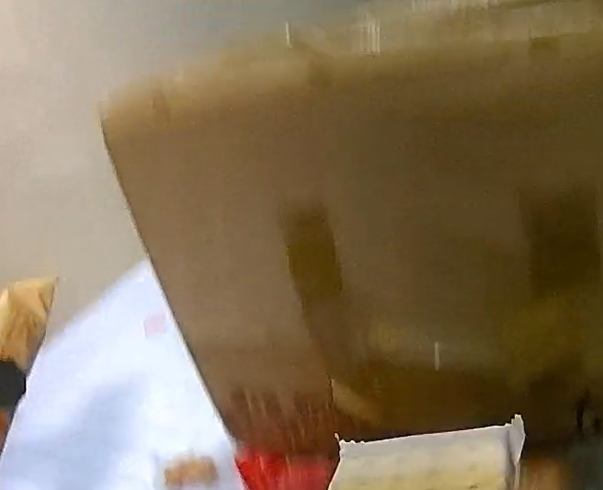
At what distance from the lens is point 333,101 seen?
26.2 cm

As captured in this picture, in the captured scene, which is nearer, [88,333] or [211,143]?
[211,143]

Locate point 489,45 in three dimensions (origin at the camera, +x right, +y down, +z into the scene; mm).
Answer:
(61, -69, 220)

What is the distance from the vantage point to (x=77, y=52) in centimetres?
122.3

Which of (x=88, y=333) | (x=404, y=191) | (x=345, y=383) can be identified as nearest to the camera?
(x=404, y=191)

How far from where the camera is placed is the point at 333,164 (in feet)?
0.905

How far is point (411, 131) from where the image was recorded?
0.250 m

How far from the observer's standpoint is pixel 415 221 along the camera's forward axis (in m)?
0.267

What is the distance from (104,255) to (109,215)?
0.254ft

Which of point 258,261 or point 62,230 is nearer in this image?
point 258,261

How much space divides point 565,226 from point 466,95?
6.0 centimetres

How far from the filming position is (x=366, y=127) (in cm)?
25.9

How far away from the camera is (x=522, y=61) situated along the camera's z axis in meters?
0.216

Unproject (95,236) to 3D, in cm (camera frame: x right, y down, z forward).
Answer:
(-40.3, -2.5, 129.4)

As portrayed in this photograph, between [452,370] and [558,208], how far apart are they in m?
0.094

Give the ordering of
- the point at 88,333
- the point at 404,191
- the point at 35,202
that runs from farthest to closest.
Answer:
1. the point at 35,202
2. the point at 88,333
3. the point at 404,191

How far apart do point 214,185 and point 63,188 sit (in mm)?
1031

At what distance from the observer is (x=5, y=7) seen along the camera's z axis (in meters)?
1.141

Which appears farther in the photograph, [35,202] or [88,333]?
[35,202]

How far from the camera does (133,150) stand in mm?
334

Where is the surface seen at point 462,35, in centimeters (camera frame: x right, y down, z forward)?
(5.3, -7.4, 22.5)

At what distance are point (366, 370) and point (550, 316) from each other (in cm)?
9.6

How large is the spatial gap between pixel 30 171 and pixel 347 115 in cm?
110.1
